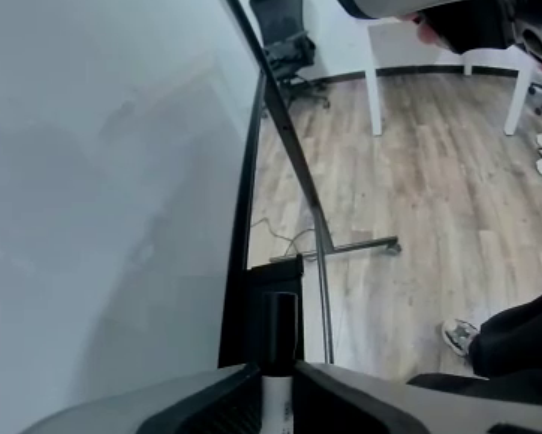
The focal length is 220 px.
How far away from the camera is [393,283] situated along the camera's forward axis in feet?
2.900

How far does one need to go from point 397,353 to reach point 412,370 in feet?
0.286

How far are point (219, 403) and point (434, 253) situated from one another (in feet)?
3.713

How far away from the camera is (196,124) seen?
0.523ft

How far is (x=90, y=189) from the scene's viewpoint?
0.234ft

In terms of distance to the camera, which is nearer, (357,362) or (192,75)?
(192,75)

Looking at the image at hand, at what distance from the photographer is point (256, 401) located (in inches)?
3.32

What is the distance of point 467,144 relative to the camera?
117.9 cm

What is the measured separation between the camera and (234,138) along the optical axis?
21.9 cm

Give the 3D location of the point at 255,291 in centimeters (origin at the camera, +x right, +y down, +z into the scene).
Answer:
(-1.1, 5.1, 14.9)

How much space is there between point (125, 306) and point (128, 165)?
0.061 meters

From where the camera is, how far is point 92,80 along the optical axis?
0.254ft

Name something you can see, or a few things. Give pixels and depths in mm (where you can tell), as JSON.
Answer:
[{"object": "office chair", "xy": [286, 20]}, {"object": "black cap", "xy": [280, 324], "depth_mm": 94}, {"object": "white desk", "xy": [394, 48]}, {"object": "black tray", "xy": [288, 280], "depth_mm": 143}]

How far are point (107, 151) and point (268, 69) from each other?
0.430 metres

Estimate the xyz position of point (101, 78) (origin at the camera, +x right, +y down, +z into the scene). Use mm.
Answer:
(-75, -65, 82)

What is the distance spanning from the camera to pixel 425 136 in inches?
52.19

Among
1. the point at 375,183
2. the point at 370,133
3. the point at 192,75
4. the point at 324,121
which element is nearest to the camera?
the point at 192,75

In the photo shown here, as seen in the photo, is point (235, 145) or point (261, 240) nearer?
point (235, 145)
